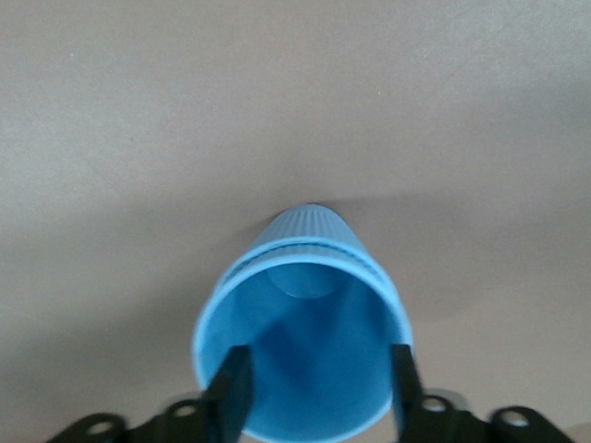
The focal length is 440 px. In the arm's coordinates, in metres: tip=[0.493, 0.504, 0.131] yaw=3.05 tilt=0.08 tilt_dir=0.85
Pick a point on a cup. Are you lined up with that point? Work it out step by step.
Cup: pixel (317, 312)
Where the gripper would land: (339, 267)
Gap right in the image ≈ -0.011 m
Gap up in the image ≈ -0.020 m
Image right, in the arm's axes = (cos(yaw), sin(yaw)) = (cos(3.05), sin(3.05)) = (-0.996, 0.091)
Image up, in the arm's axes = (-sin(yaw), cos(yaw)) = (-0.091, -0.996)
Move = gap right · image right + gap up · image up = -0.011 · (-0.996, 0.091) + (-0.020) · (-0.091, -0.996) = (0.013, 0.019) m
Goal = tip + move = (0.493, 0.504) + (0.013, 0.019) = (0.506, 0.523) m
Length of the move = √(0.013² + 0.019²) = 0.023 m
Lined up (within 0.02 m)? 0.023 ≥ 0.02, so no
